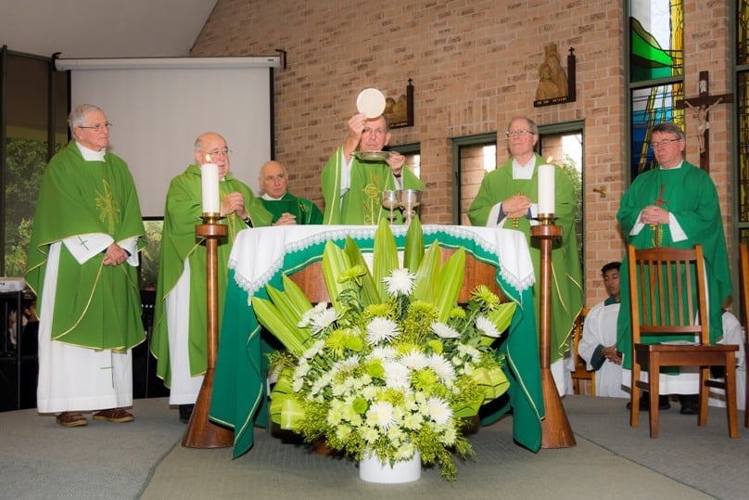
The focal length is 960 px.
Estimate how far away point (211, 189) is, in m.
4.309
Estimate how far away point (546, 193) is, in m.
4.387
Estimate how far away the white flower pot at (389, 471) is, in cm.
359.6
